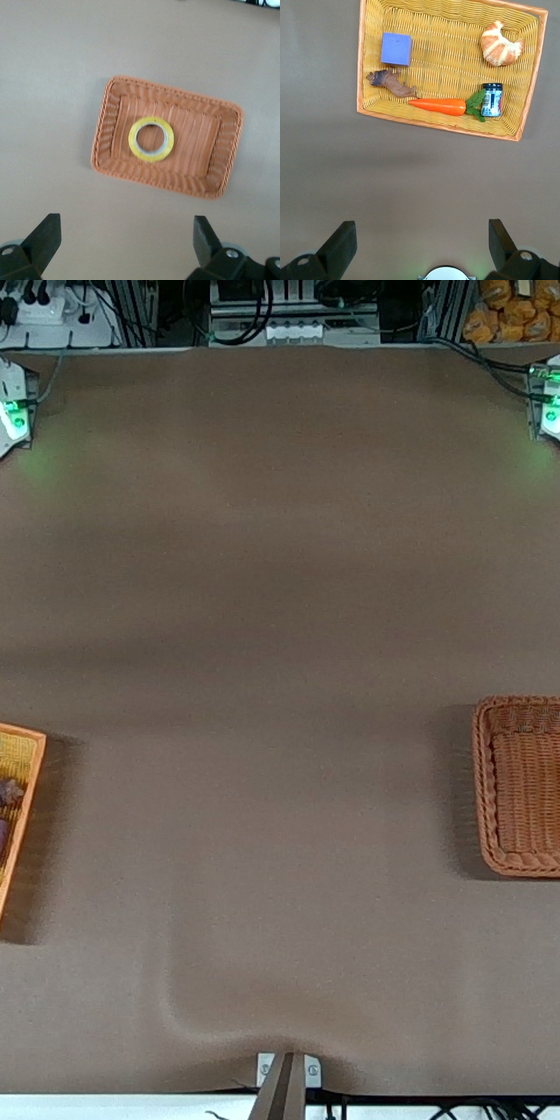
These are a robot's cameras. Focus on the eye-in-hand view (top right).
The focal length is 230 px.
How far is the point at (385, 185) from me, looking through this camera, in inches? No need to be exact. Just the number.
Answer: 25
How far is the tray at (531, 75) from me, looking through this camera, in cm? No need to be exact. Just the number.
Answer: 48
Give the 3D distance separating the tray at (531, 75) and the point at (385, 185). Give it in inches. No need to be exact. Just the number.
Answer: 18
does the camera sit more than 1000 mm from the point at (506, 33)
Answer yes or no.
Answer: No.
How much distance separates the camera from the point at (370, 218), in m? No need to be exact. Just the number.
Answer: 0.68
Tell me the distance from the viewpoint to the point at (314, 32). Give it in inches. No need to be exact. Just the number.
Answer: 22
